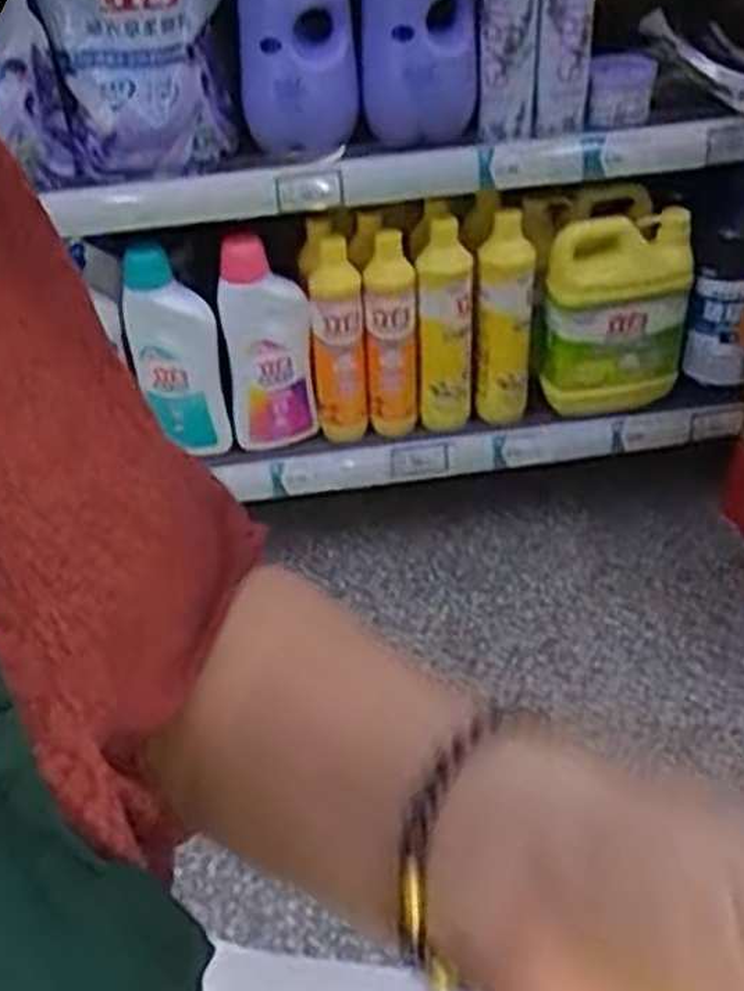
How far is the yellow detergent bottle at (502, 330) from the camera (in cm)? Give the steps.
Endpoints: (508, 207), (503, 426)
True size: about 23.5 cm
Size in the image = sqrt((508 - 503)^2 + (426 - 207)^2) = 219 px
Focal length: about 1050 px
Depth = focal length * true size / size in the image = 1050 * 23.5 / 219 = 112.7 cm
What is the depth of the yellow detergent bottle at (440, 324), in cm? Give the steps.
Endpoints: (444, 214), (444, 432)
True size: about 23.4 cm
Size in the image = 432 - 214 = 218 px
Depth = focal length * true size / size in the image = 1050 * 23.4 / 218 = 112.7 cm
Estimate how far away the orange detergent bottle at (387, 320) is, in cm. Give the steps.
Endpoints: (388, 228), (391, 438)
True size: about 22.7 cm
Size in the image = sqrt((391 - 388)^2 + (438 - 228)^2) = 210 px
Depth = focal length * true size / size in the image = 1050 * 22.7 / 210 = 113.5 cm
